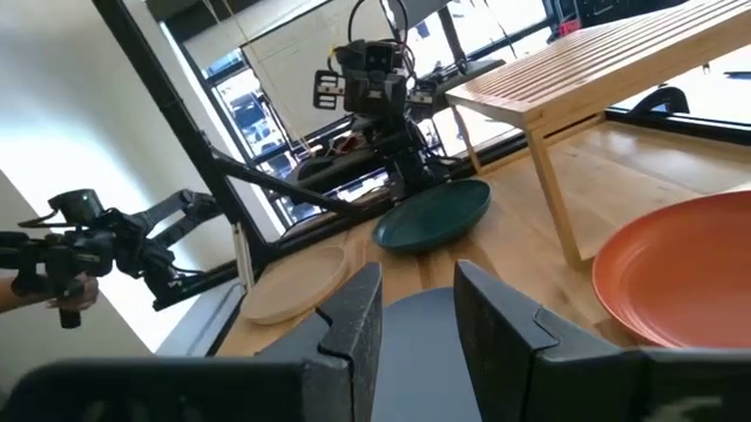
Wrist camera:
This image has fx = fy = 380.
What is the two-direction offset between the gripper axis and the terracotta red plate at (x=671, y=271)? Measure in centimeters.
22.6 centimeters right / 9.9 centimeters down.

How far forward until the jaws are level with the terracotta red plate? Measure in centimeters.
17.6 centimeters.

